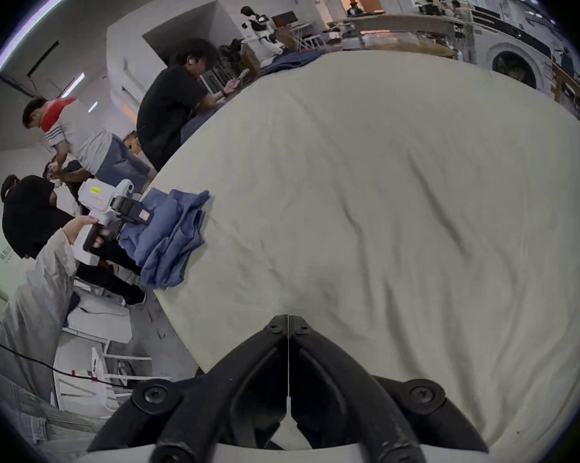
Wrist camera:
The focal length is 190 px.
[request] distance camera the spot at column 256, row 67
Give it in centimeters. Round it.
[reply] 333
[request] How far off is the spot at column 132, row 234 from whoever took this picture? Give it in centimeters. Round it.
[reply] 32
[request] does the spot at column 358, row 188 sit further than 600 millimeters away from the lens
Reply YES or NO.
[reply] NO
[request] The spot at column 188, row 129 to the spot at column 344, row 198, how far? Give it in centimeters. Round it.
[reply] 103
